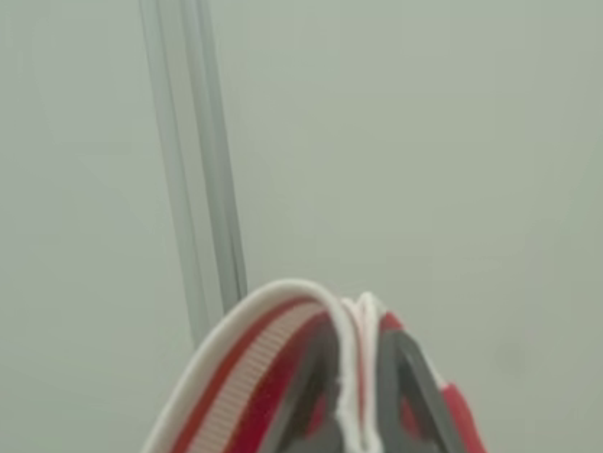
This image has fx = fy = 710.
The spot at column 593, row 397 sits 24.9 inches from the camera.
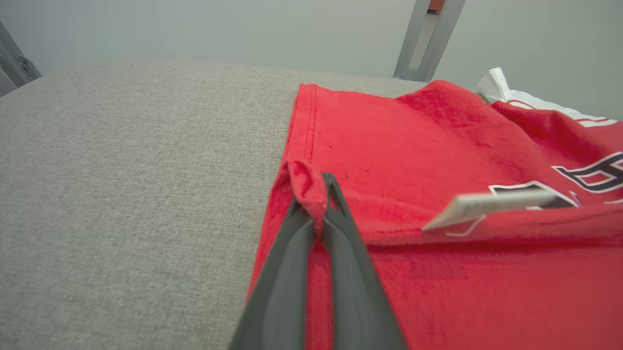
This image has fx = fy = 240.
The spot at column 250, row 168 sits 6.5 inches from the camera.
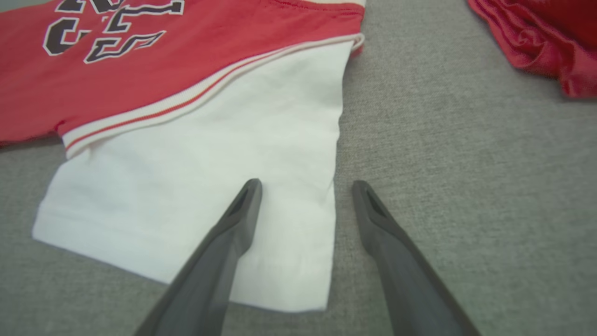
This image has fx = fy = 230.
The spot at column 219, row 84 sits 5.0 inches from the camera.
